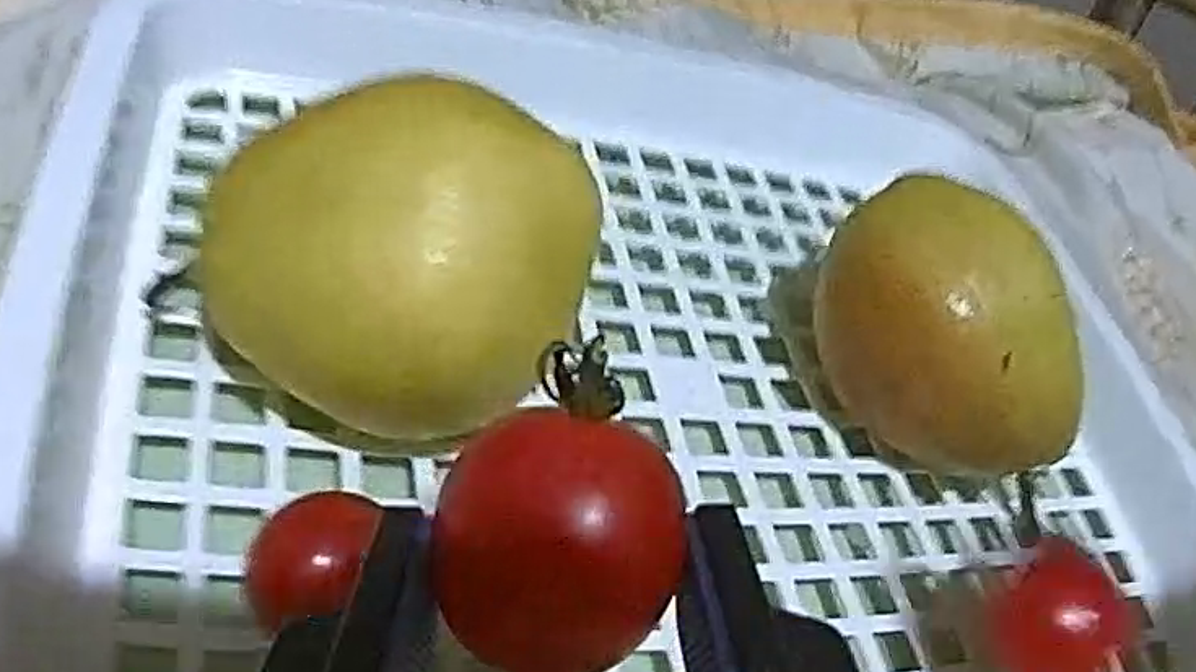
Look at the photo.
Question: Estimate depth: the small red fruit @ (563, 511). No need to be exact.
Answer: 11 centimeters

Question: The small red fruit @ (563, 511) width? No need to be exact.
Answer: 3 centimeters

